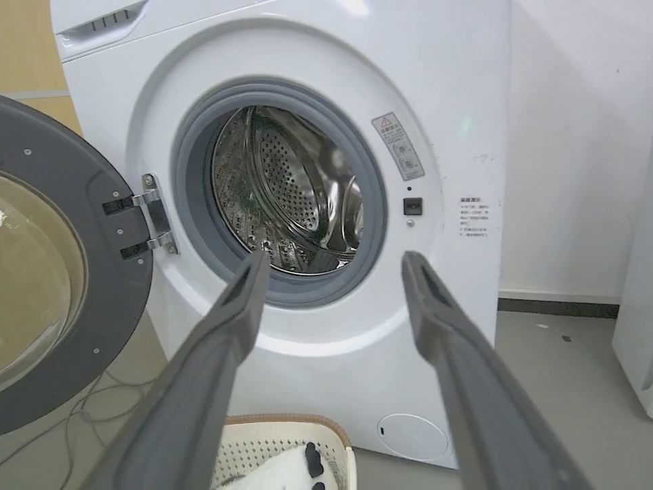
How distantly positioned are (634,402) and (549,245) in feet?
1.254

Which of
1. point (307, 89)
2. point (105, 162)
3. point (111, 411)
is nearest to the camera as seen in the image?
point (307, 89)

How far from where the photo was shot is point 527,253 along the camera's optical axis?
88.2cm

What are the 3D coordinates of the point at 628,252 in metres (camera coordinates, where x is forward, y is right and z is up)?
(0.777, 0.725, -0.017)

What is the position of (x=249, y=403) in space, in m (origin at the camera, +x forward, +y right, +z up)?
(0.664, -0.152, -0.315)

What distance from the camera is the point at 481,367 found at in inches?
2.76

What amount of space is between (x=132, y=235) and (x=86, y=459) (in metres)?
0.547

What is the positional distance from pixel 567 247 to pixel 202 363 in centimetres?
99.8

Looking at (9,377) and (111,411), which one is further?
(111,411)

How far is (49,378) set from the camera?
1.598 ft

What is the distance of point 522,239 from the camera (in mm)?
874

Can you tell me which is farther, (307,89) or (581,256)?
(581,256)

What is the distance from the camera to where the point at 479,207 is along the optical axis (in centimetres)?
36.3

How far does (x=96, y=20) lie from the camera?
45.0 centimetres

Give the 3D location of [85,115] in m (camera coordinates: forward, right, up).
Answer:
(0.504, -0.370, 0.199)

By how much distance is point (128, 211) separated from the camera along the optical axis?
509 mm

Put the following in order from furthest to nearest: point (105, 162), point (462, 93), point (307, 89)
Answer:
point (105, 162), point (307, 89), point (462, 93)

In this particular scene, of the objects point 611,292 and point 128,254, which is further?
point 611,292

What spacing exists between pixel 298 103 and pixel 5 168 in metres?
0.374

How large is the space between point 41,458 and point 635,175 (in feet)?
4.810

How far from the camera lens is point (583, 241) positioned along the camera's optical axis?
2.667ft

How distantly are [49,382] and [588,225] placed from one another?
3.683 feet

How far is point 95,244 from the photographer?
1.599 feet
